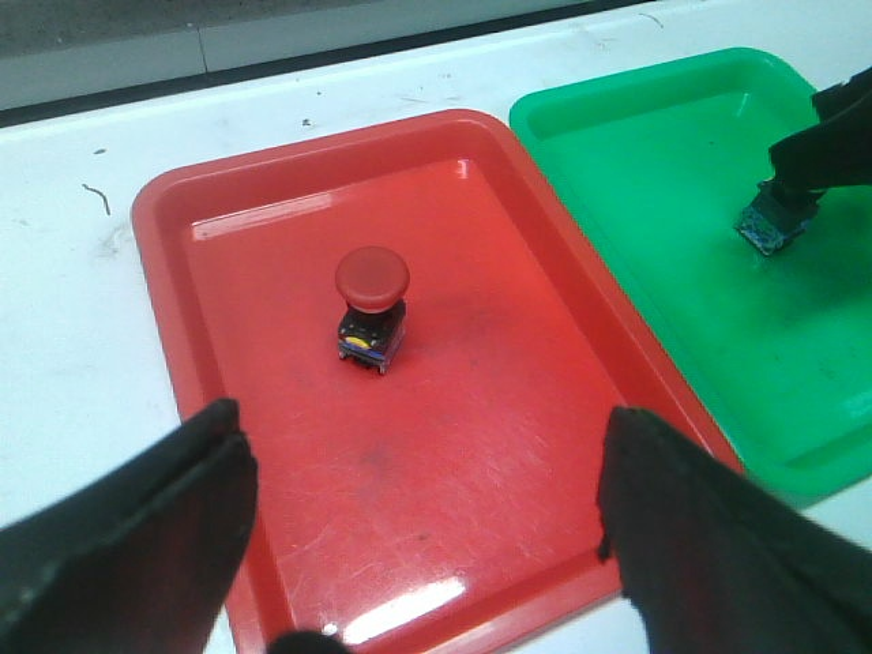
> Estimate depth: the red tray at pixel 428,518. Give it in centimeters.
35
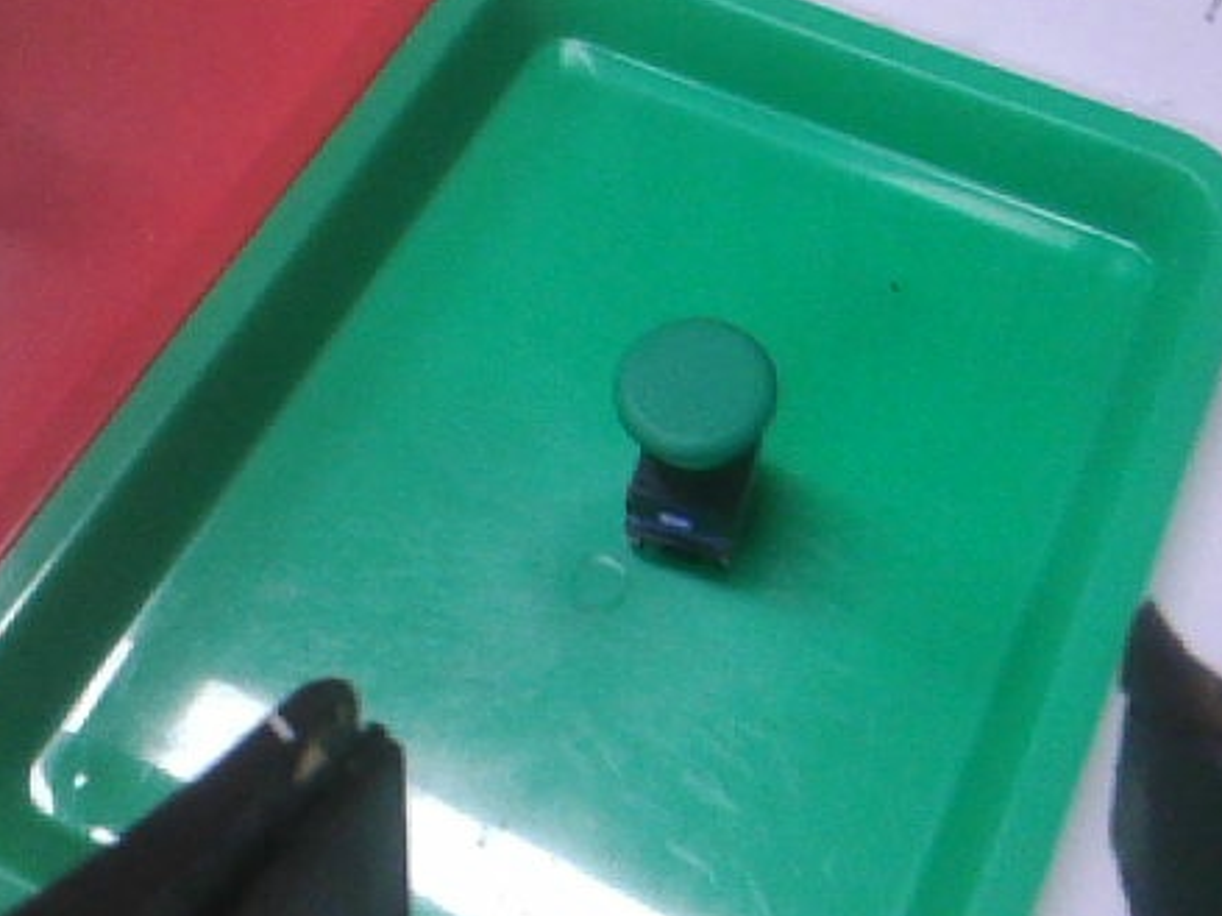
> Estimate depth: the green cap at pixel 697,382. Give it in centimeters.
31
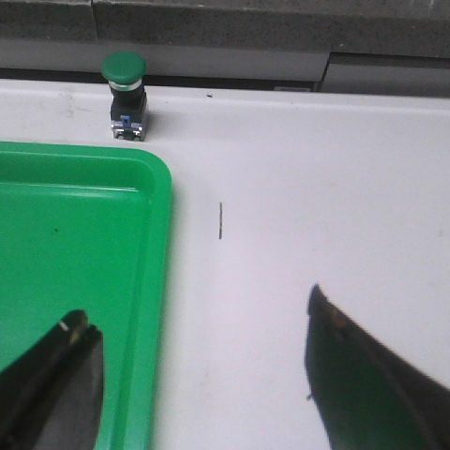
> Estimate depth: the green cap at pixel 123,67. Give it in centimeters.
39
